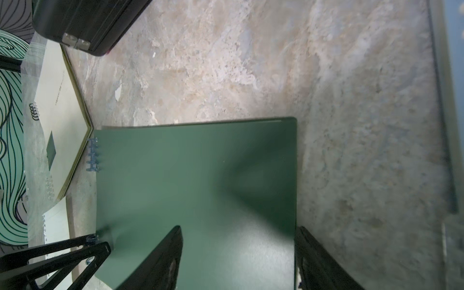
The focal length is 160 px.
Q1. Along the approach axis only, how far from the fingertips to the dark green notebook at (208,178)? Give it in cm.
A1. around 3.7 centimeters

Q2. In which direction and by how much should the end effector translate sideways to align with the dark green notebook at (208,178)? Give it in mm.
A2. 21 millimeters left

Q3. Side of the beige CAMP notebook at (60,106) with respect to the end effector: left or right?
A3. left

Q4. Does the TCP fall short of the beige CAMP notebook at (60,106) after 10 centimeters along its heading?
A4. yes

